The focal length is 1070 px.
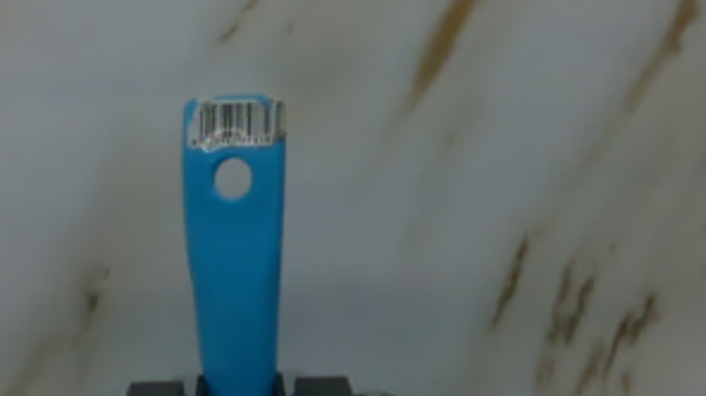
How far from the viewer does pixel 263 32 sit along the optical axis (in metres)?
0.330

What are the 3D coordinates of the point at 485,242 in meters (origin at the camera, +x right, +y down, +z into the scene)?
(0.039, 0.013, 0.329)

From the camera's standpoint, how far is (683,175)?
0.339 m

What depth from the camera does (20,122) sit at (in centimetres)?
31.8

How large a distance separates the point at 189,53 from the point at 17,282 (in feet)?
0.280

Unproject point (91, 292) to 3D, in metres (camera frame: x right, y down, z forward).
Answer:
(-0.077, 0.028, 0.315)

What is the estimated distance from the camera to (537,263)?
33.0 cm

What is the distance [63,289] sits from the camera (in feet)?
1.030

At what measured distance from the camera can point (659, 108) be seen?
0.341 metres

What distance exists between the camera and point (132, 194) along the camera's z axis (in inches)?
12.58

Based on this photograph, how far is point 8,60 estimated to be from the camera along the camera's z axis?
320 mm

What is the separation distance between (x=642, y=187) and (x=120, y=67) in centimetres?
16.3

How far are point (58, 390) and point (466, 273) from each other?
0.124 meters

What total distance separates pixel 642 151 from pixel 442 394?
0.315ft

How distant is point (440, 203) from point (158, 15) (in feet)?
0.341

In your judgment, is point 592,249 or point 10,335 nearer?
point 10,335

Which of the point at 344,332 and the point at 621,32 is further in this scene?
the point at 621,32

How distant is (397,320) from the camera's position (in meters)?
0.323

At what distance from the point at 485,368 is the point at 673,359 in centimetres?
5.5

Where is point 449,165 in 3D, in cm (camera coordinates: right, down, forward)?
(2.9, -1.0, 33.1)

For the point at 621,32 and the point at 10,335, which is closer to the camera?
the point at 10,335
